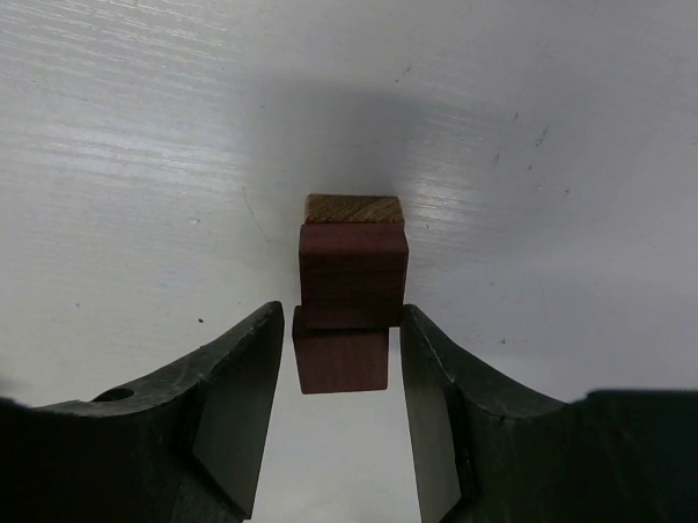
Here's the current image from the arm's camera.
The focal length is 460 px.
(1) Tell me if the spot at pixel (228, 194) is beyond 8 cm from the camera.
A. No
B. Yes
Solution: B. Yes
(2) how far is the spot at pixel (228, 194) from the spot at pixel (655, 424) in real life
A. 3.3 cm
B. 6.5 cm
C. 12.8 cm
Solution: C. 12.8 cm
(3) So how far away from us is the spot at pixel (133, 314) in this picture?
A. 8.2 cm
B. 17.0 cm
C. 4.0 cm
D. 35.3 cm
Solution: B. 17.0 cm
